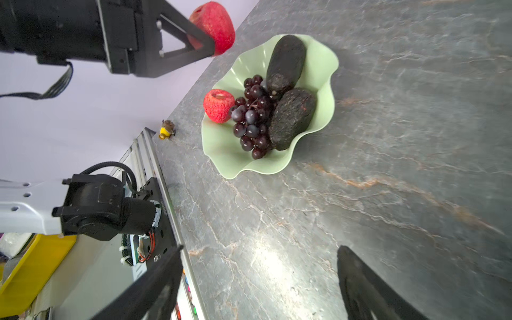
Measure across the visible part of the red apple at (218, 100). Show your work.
Physical size ≈ 5.3 cm
Opposite edges: (213, 121), (222, 89)
Size in the image = sqrt((222 - 213)^2 + (121 - 89)^2) = 33 px
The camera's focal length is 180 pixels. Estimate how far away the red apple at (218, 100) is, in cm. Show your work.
Distance = focal length * physical size / size in the image = 180 * 5.3 / 33 = 28.9 cm
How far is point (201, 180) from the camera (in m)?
0.361
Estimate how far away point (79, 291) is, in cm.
43.3
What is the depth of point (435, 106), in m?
0.202
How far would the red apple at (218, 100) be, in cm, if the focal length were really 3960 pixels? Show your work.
Distance = focal length * physical size / size in the image = 3960 * 5.3 / 33 = 636.0 cm
